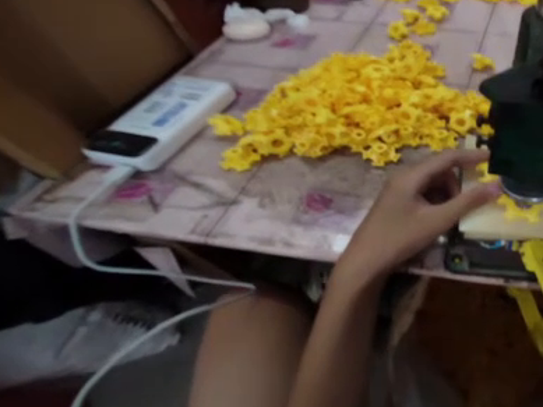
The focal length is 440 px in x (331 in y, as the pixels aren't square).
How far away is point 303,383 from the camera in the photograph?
13.98 inches

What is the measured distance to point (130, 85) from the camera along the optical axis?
1.872 feet

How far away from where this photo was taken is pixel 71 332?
1125 millimetres

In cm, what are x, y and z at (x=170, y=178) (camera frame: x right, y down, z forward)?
(-8.9, -3.5, 49.9)

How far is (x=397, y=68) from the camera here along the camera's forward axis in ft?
1.503

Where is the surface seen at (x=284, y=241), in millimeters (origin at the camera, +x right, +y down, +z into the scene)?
(13, 42, 415)

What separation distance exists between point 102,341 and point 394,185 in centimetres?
97.6

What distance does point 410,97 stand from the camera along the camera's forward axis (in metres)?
0.423

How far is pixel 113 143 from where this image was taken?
0.505 meters

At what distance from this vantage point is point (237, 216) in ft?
1.466

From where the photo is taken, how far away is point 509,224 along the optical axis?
0.307 metres

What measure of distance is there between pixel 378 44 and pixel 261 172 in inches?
11.49

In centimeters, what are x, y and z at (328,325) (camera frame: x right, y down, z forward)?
(4.2, 11.2, 34.5)

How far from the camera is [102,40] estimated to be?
505 millimetres
